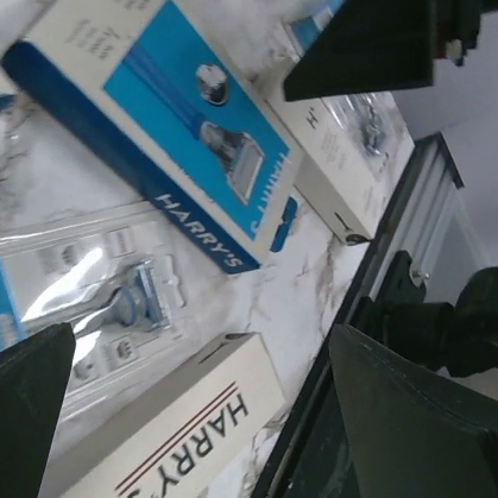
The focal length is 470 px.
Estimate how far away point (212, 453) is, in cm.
27.3
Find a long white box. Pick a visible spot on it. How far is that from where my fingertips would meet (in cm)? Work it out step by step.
Where the fingertips would meet: at (200, 335), depth ≈ 14.9 cm
Long white box: at (118, 487), depth ≈ 23.0 cm
Ahead = object depth − fingertip depth = 23.0 − 14.9 = 8.1 cm
Right of the fingertips ≈ -4.5 cm
Down from the fingertips ≈ 8.6 cm
Straight-line distance = √(ahead² + right² + down²) = √(8.1² + (-4.5)² + 8.6²) = 12.6 cm
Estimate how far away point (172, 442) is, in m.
0.255
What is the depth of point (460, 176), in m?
0.662
